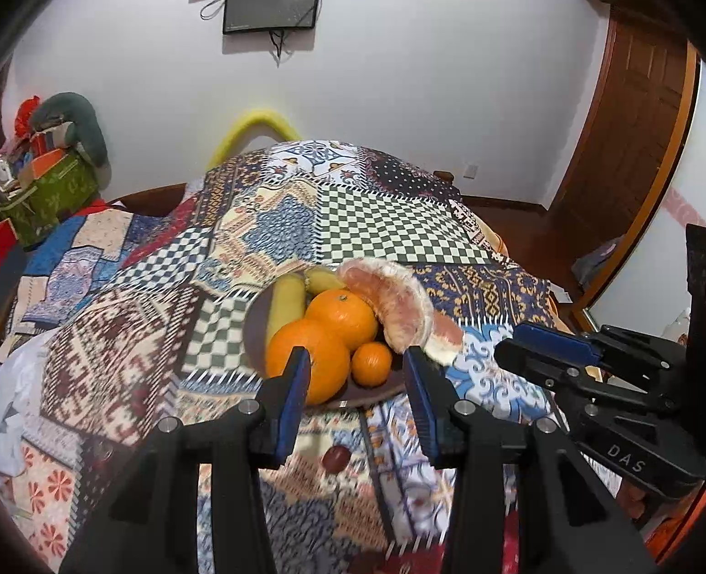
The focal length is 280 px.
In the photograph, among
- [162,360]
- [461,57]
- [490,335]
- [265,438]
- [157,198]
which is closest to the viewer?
[265,438]

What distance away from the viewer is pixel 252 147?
3.873 ft

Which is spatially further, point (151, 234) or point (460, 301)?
point (151, 234)

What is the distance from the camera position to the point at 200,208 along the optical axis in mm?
458

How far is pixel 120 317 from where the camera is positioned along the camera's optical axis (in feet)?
0.787

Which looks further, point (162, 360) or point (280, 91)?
point (280, 91)

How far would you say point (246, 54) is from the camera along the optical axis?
842mm

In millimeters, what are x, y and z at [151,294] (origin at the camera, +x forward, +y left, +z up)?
(299, 265, -10)

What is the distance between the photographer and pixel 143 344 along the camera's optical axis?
0.694 feet

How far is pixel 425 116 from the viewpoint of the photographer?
1.247 metres

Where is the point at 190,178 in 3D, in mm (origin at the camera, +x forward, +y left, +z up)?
(1200, 844, 558)

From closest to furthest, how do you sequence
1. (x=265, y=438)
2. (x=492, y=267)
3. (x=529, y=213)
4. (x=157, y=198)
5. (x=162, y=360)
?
(x=265, y=438) < (x=162, y=360) < (x=492, y=267) < (x=157, y=198) < (x=529, y=213)

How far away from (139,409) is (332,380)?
17.7 centimetres

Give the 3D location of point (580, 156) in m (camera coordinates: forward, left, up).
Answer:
(1.353, -1.642, 0.941)

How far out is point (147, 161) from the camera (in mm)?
1046

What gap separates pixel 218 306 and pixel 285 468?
18.8 centimetres

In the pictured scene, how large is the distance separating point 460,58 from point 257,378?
1596 millimetres

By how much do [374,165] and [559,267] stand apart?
156.1 cm

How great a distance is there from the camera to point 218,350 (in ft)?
0.801

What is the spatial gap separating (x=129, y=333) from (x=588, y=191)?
2313 millimetres

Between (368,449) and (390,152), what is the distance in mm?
1477

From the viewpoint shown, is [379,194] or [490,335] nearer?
[490,335]

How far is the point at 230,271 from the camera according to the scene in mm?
338
